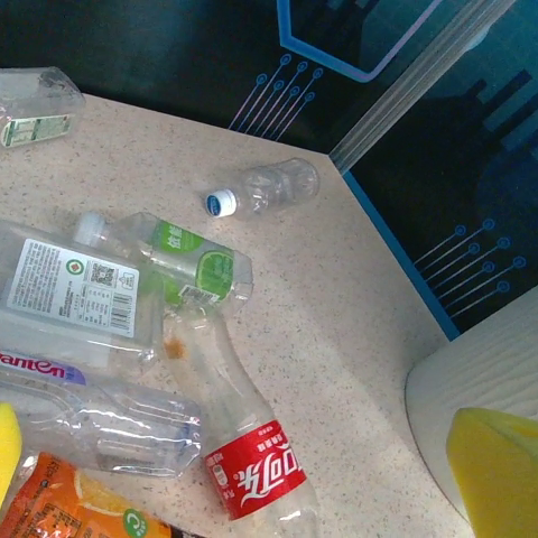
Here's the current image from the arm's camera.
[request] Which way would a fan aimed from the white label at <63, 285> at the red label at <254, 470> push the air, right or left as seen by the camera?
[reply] right
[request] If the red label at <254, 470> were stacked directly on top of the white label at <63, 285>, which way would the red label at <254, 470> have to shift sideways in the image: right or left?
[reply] left
